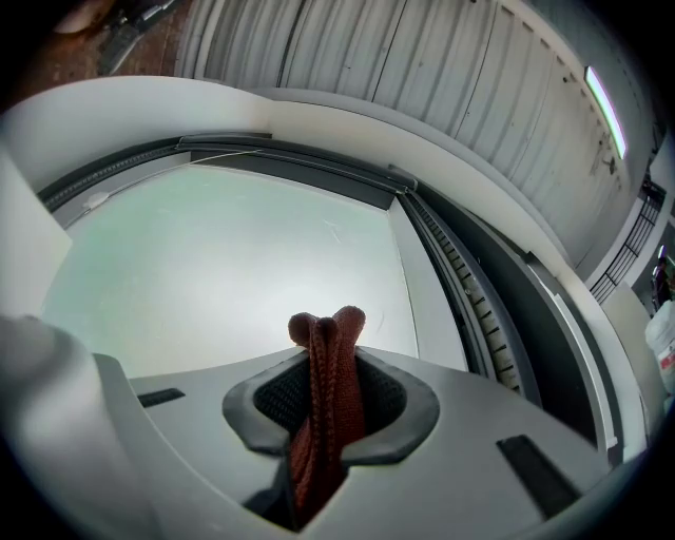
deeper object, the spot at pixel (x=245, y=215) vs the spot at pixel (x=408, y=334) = spot at pixel (x=245, y=215)
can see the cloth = Yes
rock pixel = Not in the image
